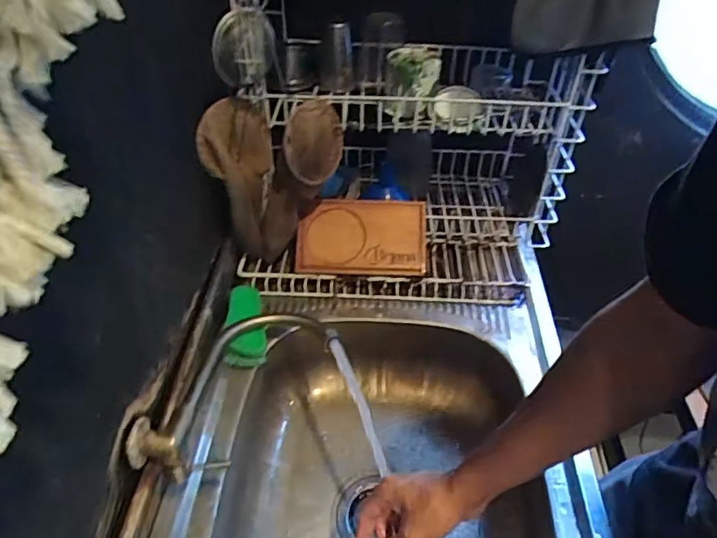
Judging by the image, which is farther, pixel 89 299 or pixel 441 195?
pixel 441 195

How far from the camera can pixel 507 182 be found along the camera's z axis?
1022 millimetres

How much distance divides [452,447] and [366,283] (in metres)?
0.27

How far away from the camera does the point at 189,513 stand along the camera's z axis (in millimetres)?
568

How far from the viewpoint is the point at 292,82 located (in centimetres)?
83.3

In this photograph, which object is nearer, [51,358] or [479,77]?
[51,358]

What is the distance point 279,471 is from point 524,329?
403mm

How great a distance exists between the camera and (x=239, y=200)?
73.8 centimetres

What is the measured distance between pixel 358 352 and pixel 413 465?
179 millimetres

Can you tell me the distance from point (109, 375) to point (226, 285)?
0.33m

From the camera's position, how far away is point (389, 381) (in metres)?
0.82

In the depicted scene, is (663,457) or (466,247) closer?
(663,457)

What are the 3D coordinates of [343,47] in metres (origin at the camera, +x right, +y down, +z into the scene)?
(-0.023, -0.328, 0.779)

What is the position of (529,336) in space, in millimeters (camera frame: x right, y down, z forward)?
(248, 98, 764)

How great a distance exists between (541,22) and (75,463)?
67.0cm

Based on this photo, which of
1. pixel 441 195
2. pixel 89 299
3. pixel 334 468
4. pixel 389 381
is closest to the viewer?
pixel 89 299

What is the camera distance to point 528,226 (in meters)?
0.87

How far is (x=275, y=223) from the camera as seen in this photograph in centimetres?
79.7

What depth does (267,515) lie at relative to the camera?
697 mm

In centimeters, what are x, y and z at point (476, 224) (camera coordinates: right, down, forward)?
(20.1, -7.5, 89.5)

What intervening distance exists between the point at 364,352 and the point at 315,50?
48.2 centimetres

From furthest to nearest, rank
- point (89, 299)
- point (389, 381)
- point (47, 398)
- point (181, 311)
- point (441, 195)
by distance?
point (441, 195)
point (389, 381)
point (181, 311)
point (89, 299)
point (47, 398)

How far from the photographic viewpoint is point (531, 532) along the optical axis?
0.65m
